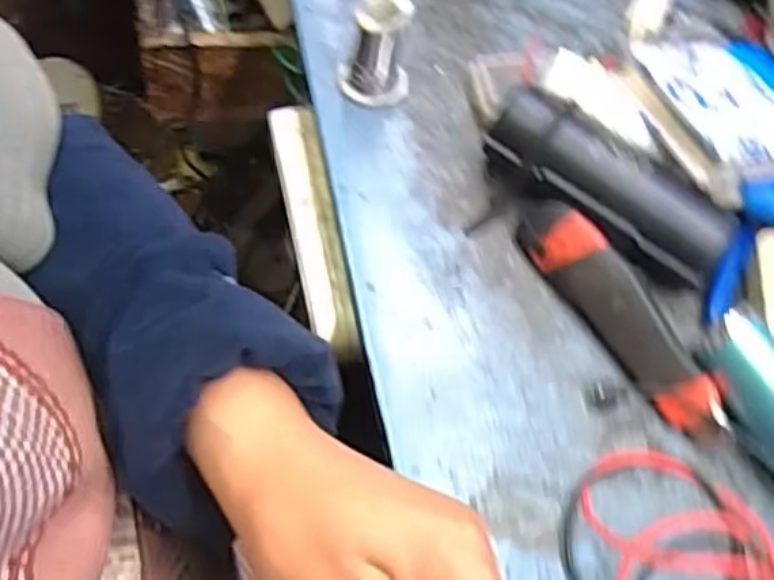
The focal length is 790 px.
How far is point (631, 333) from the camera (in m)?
0.42
